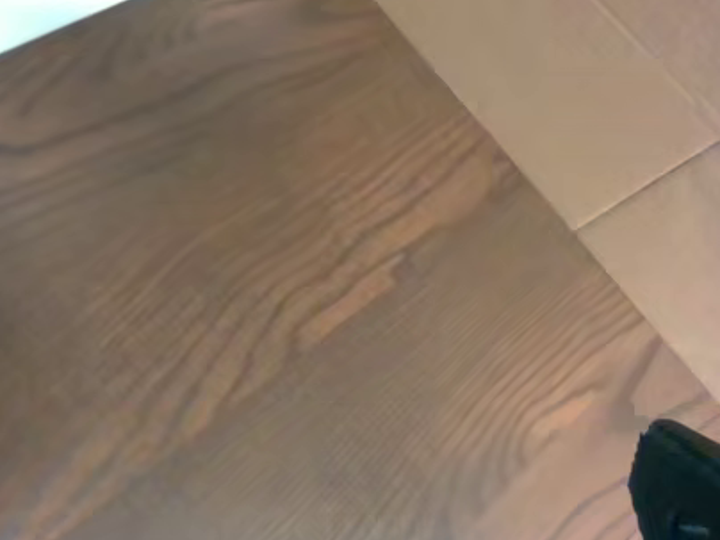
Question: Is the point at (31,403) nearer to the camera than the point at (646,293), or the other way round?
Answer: The point at (31,403).

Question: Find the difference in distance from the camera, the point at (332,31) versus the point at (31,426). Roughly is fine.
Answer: Approx. 17 cm.

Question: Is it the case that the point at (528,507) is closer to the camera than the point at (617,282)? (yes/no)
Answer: Yes.

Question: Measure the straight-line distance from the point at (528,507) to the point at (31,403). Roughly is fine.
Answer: Approx. 38 cm.

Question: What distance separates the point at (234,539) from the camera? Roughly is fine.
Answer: Approx. 40 cm.

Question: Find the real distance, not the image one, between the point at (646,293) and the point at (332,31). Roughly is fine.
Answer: Approx. 38 cm.

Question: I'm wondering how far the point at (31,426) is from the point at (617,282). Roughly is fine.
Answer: Approx. 50 cm.

